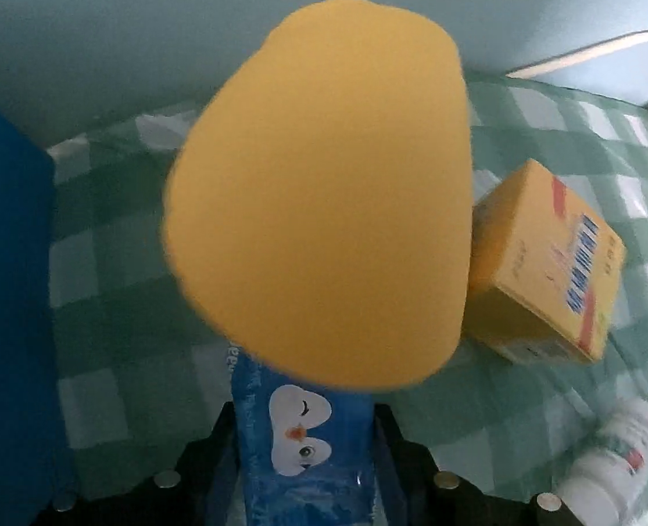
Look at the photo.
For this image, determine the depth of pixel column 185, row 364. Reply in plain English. Pixel column 185, row 364 lies at roughly 11.7 cm from the camera.
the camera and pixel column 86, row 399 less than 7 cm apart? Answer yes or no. no
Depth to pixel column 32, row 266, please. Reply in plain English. From the viewpoint of this photo, pixel column 32, row 266 is 10.7 cm away.
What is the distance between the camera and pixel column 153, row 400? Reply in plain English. The camera sees pixel column 153, row 400 at a depth of 11.2 cm.
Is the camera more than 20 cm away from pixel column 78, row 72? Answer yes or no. no
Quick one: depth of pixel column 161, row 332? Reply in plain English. From where the picture was taken, pixel column 161, row 332 is about 11.8 cm away.
